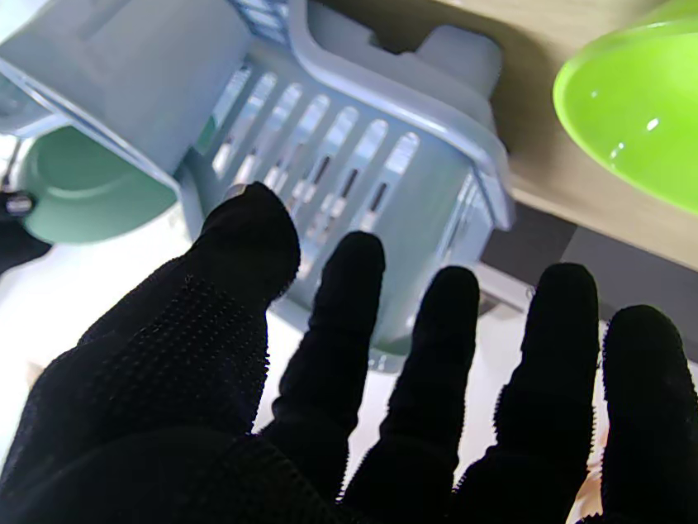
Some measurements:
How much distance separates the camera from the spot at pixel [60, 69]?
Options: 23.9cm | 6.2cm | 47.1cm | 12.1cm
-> 23.9cm
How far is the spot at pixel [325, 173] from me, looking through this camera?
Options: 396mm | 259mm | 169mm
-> 259mm
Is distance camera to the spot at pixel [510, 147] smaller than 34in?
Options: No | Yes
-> Yes
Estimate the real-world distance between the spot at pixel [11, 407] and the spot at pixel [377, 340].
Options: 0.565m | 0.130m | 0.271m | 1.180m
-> 1.180m
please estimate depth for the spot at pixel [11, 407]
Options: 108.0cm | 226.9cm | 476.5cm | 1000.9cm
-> 108.0cm
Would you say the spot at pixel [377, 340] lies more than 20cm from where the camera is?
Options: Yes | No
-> Yes
